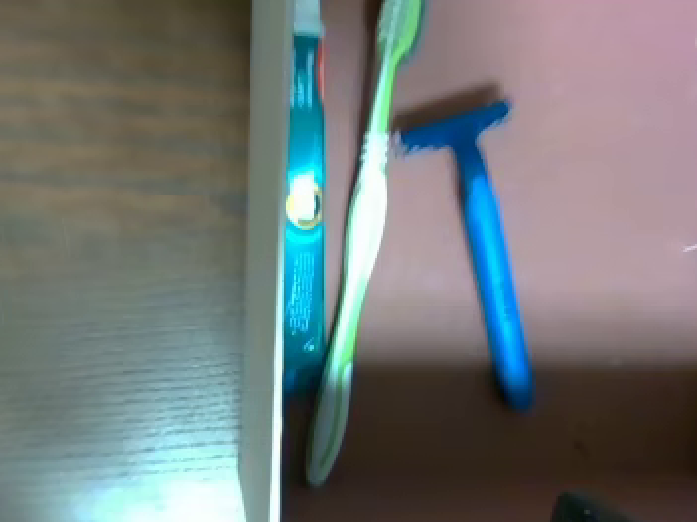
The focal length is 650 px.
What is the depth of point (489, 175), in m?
0.238
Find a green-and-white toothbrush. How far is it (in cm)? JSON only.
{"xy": [402, 2], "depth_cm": 21.4}
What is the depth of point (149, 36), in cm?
21.9
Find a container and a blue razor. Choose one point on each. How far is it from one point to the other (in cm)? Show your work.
Container: at (680, 56), depth ~ 23.8 cm
Blue razor: at (455, 131), depth ~ 22.9 cm
Offset in the image plane ~ 9.2 cm
Depth offset = 23.8 - 22.9 = 0.9 cm
Straight-line distance = sqrt(offset in the image plane**2 + depth offset**2) = sqrt(9.2**2 + 0.9**2) = 9.2 cm
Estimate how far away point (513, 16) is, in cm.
22.9
